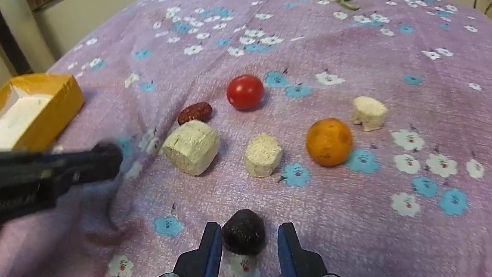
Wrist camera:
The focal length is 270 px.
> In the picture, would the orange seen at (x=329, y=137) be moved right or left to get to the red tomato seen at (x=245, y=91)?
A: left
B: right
A
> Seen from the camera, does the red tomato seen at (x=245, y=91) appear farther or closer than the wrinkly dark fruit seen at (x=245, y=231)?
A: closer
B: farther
B
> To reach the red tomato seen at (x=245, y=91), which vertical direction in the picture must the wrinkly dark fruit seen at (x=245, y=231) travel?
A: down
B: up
B
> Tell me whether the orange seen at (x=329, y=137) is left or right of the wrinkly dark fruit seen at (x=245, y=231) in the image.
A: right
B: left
A
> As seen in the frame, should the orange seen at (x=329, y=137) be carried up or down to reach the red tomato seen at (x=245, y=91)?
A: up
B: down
A
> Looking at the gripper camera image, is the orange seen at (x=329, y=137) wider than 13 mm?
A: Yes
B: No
A
